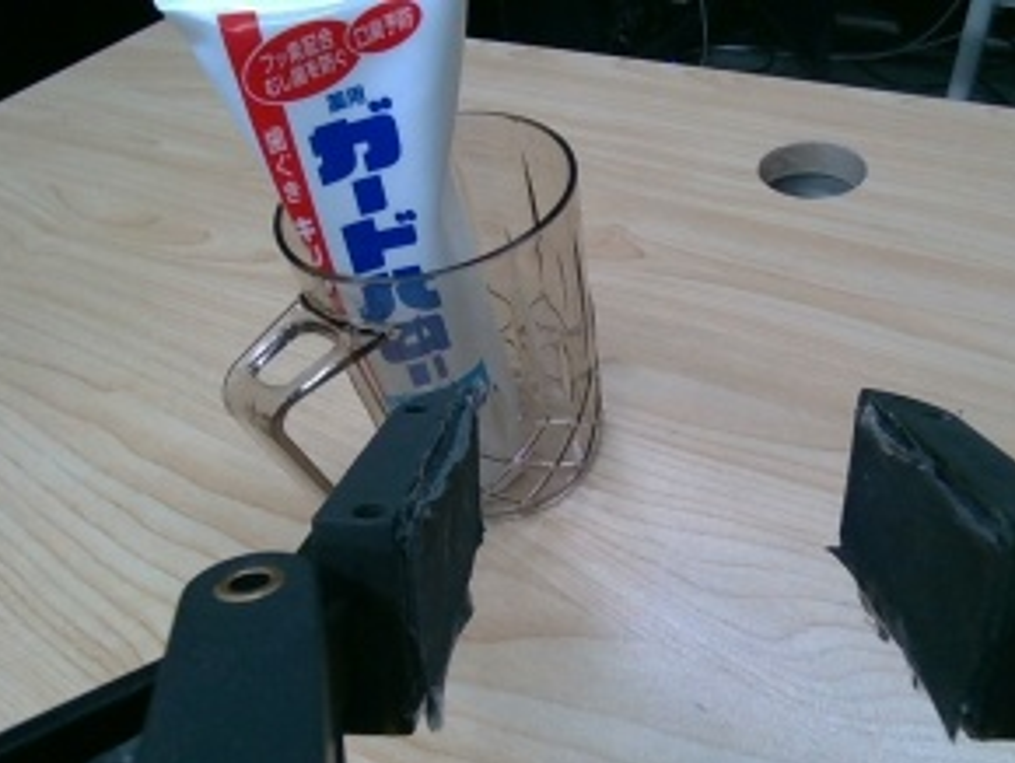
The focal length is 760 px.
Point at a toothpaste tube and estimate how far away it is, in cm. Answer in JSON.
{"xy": [330, 71], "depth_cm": 15.1}
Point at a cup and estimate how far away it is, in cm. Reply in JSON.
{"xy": [505, 292], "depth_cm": 17.7}
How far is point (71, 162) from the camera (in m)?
0.448
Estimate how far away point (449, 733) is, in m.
0.201
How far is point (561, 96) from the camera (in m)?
0.432
